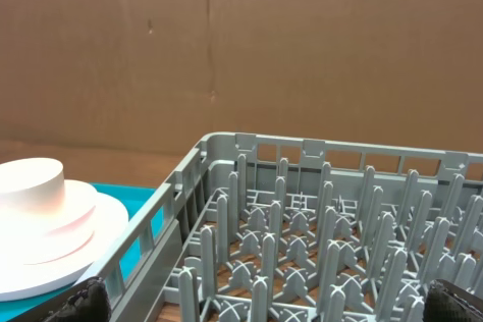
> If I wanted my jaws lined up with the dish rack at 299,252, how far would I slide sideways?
Right by 36 mm
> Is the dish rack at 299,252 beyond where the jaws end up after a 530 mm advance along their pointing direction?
Nope
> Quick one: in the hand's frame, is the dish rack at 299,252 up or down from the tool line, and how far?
Down by 157 mm
